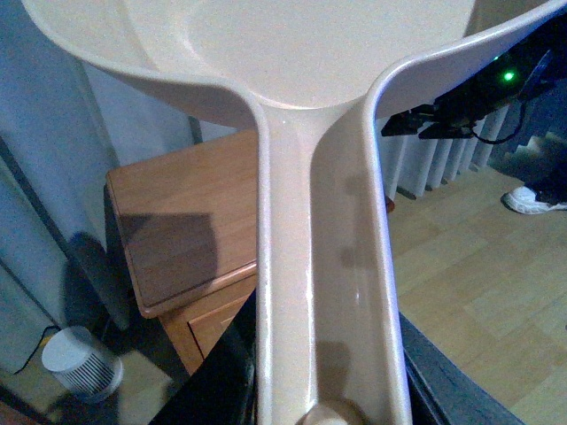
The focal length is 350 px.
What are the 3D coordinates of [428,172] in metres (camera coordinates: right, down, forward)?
(0.548, -0.170, 1.334)

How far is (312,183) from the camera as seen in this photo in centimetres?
10.3

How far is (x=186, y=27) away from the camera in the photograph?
179mm

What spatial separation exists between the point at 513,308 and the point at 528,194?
57.3cm

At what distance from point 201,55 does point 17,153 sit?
636 mm

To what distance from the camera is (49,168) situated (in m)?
0.677

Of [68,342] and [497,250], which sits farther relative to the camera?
[497,250]

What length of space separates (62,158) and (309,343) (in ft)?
2.571

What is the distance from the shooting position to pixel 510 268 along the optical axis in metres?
1.158

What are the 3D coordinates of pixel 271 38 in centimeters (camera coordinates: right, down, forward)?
(-0.6, -8.6, 16.9)

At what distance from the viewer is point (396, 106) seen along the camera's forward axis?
10.4 centimetres

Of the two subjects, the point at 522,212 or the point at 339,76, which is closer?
the point at 339,76

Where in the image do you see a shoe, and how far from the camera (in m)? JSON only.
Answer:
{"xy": [536, 199], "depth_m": 1.370}

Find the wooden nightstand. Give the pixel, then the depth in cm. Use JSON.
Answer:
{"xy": [176, 221], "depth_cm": 64.0}

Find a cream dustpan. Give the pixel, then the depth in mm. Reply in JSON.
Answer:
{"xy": [319, 221], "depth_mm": 96}

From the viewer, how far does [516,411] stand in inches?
33.61

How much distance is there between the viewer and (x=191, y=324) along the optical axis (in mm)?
598

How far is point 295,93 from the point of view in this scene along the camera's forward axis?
0.531 ft

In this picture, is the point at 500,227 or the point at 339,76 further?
the point at 500,227

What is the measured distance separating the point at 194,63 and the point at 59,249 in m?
0.815
